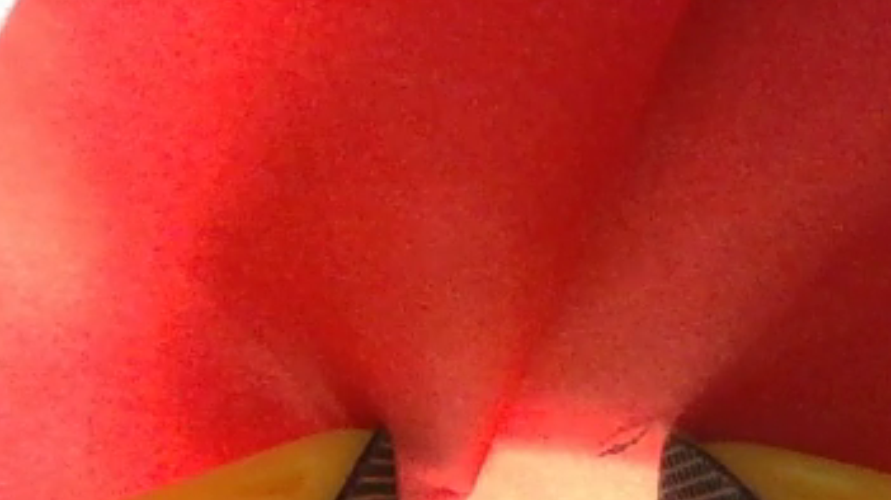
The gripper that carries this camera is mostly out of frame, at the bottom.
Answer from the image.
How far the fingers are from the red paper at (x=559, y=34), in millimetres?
43 mm
